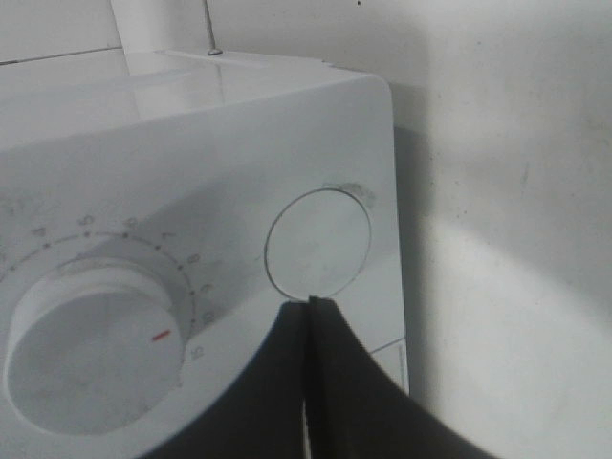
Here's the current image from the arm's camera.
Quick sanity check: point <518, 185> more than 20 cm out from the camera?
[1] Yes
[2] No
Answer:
[2] No
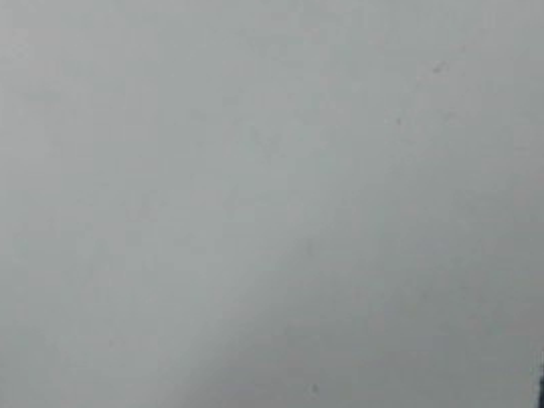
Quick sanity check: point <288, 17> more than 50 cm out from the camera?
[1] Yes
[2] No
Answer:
[2] No
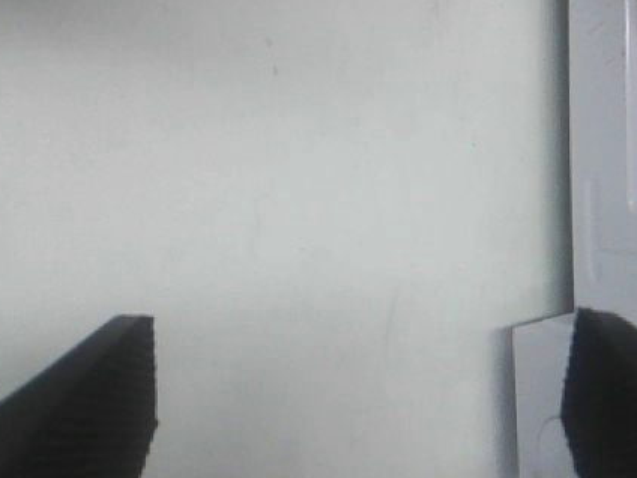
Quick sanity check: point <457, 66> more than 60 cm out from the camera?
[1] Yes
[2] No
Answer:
[2] No
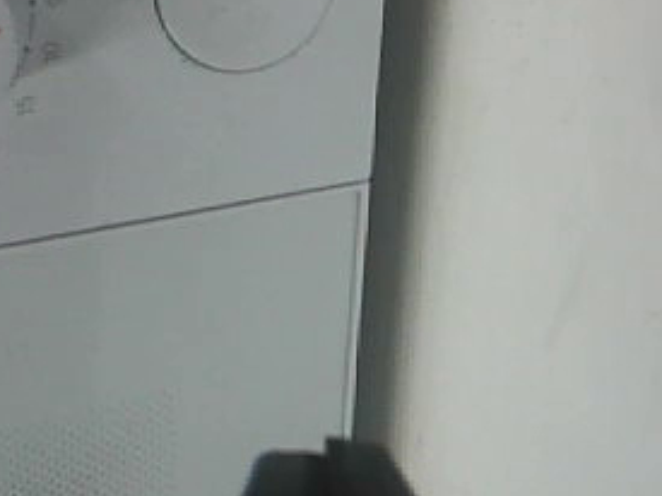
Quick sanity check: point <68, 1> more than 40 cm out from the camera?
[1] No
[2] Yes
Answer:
[1] No
